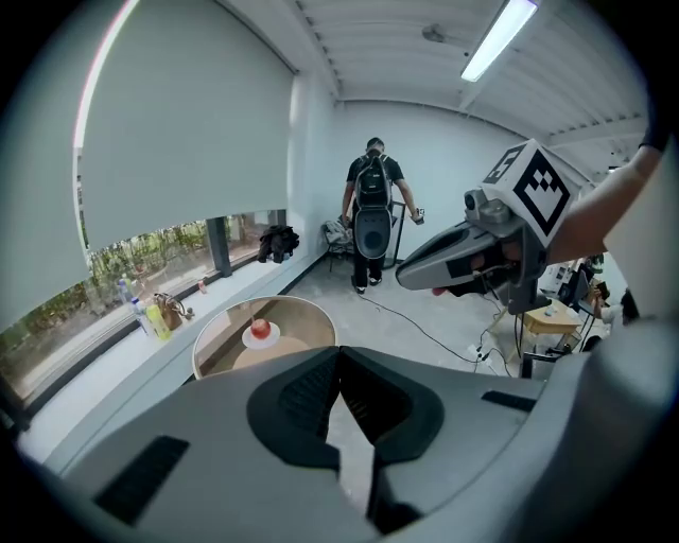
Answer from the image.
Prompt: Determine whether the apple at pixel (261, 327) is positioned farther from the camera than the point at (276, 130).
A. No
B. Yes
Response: A.

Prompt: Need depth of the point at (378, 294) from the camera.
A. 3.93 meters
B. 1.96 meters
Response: B.

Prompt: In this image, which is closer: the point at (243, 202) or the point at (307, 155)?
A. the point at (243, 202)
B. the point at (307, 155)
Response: A.

